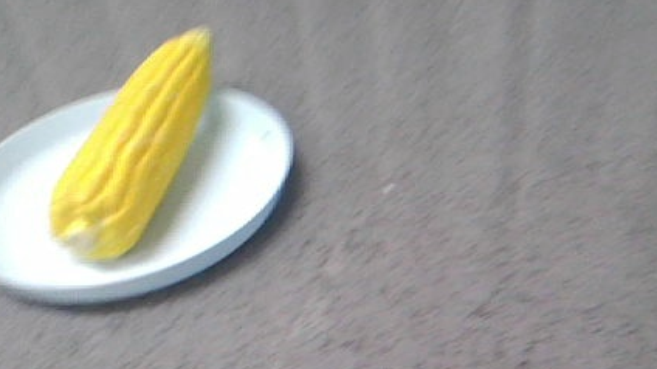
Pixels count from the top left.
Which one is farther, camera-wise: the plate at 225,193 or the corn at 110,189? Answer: The plate
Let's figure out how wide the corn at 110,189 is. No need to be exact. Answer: 2 in
